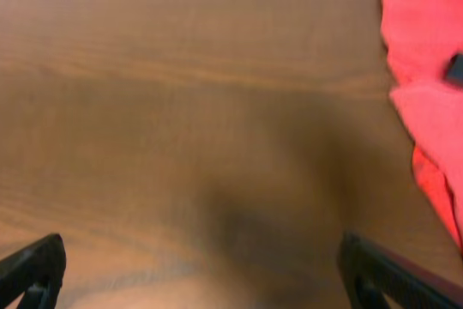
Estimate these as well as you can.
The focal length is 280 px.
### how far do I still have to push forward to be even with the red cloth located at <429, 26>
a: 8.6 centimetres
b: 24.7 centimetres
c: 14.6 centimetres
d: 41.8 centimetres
b

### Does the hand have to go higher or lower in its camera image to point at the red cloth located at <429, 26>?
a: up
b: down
a

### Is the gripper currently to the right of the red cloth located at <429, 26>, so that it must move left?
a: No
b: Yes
a

